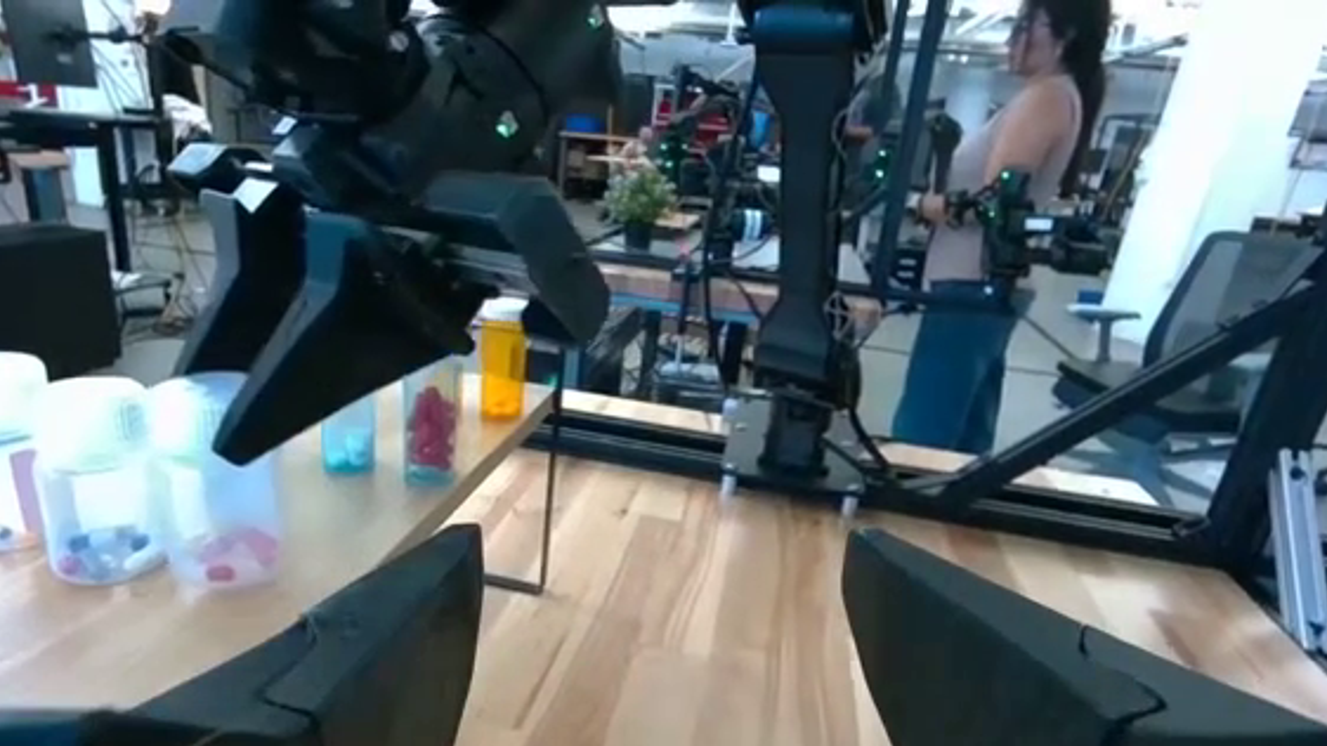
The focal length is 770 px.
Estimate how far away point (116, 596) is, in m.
0.241
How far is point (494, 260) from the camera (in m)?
0.239
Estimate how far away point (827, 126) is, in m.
0.527
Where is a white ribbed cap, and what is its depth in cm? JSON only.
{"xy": [93, 428], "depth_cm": 23.5}
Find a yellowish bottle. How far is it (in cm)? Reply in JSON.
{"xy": [501, 334], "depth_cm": 40.0}
